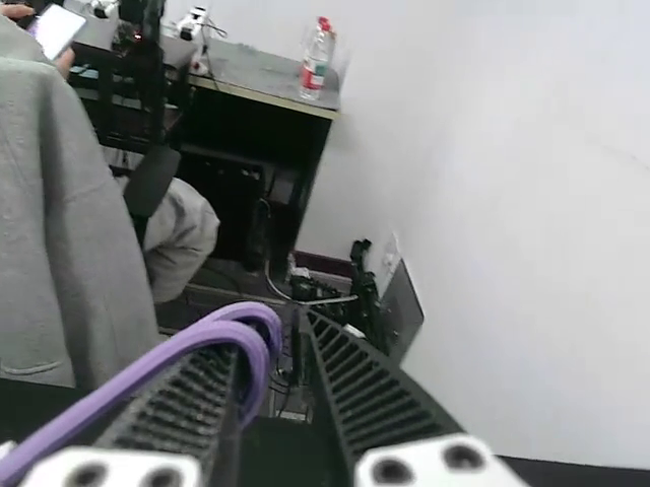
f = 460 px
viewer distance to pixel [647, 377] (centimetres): 49.3
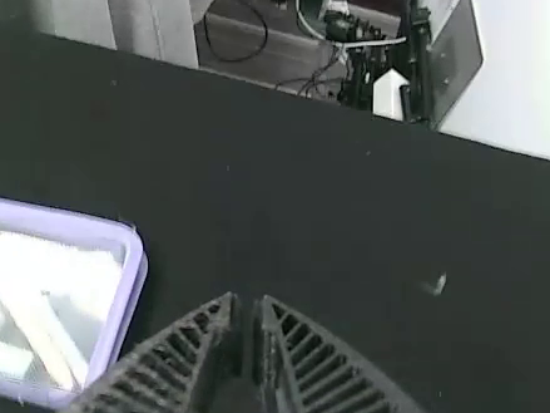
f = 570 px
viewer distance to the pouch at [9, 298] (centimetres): 37.8
